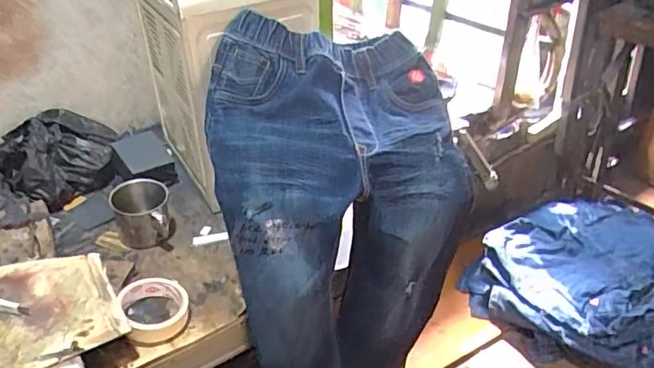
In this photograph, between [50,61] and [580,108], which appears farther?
[580,108]

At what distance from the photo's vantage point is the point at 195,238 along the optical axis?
816 mm

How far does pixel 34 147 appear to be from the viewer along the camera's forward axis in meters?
0.827

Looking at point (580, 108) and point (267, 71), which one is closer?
point (267, 71)

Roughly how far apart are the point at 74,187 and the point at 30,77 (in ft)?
0.852

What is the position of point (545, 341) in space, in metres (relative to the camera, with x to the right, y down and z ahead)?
(0.646, 0.467, 1.656)

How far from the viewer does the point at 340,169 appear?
2.071 ft

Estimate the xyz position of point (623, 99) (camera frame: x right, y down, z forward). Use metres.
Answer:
(1.212, -0.347, 2.321)

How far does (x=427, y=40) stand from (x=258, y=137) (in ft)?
6.018

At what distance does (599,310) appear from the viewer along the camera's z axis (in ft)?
5.196

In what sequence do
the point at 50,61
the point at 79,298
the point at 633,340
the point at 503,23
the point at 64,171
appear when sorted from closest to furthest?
1. the point at 79,298
2. the point at 64,171
3. the point at 50,61
4. the point at 633,340
5. the point at 503,23

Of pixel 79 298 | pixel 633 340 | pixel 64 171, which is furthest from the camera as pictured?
pixel 633 340

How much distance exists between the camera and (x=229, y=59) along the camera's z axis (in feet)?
2.287

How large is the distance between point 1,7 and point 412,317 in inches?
33.92

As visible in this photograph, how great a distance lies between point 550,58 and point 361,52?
1.528 meters

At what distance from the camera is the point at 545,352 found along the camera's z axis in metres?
1.660

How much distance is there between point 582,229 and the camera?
1.911 metres

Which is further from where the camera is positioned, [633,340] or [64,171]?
[633,340]

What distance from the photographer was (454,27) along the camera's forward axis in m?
2.069

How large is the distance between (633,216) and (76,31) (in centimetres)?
186.2

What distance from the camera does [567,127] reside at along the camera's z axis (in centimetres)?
212.6

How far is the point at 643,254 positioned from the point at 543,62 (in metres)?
0.744

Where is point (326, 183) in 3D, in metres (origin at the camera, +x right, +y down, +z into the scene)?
(-0.002, -0.001, 0.628)
